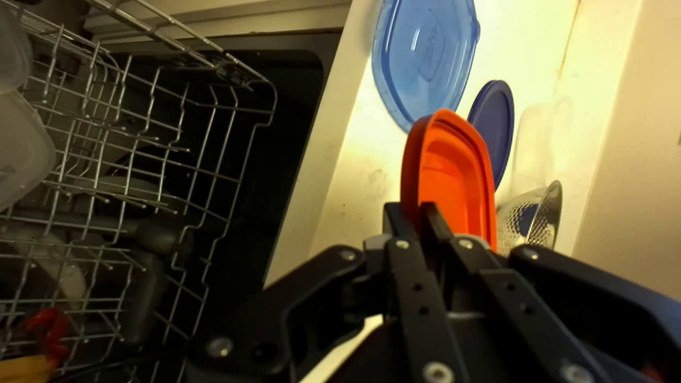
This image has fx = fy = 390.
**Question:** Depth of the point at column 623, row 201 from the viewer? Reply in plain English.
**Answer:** The estimated depth of the point at column 623, row 201 from the camera is 74.5 cm.

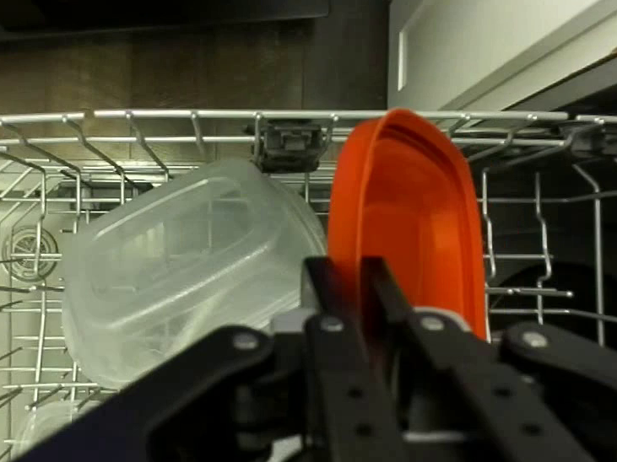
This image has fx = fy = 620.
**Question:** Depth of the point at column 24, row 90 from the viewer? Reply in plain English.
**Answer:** The estimated depth of the point at column 24, row 90 from the camera is 107.9 cm.

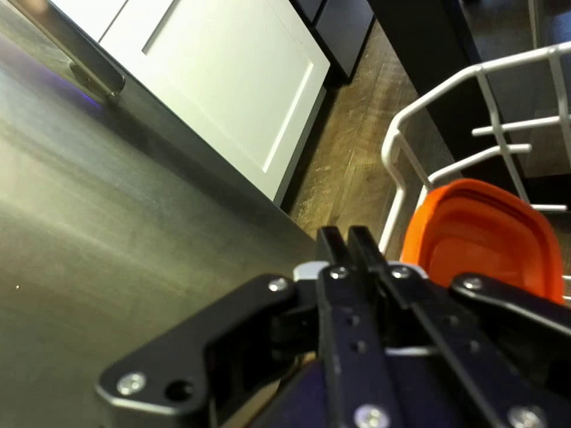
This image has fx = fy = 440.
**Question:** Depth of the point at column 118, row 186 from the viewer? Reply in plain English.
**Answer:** The estimated depth of the point at column 118, row 186 from the camera is 64.5 cm.

